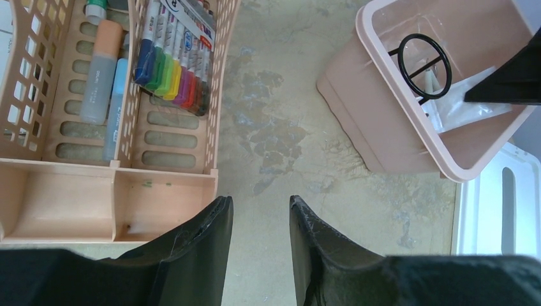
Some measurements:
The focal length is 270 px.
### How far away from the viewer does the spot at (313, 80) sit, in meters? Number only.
0.411

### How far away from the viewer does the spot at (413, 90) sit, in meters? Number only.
0.306

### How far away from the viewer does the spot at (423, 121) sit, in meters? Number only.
0.270

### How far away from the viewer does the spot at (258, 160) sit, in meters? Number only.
0.356

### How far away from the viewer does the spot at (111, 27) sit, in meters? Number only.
0.299

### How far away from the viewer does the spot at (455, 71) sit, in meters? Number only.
0.476

